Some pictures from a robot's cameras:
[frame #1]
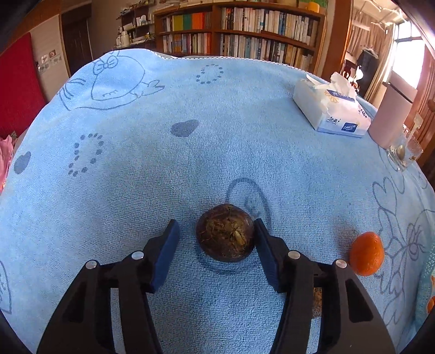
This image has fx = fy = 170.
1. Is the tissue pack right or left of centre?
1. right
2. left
1
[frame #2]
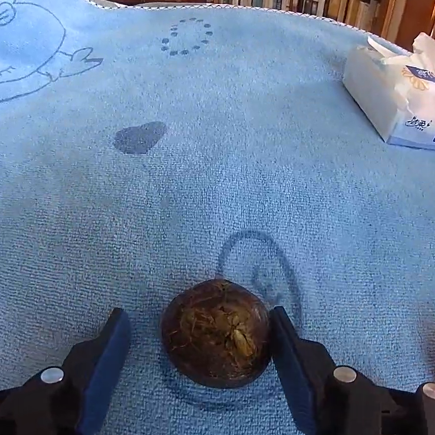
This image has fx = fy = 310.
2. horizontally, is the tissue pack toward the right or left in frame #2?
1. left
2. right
2
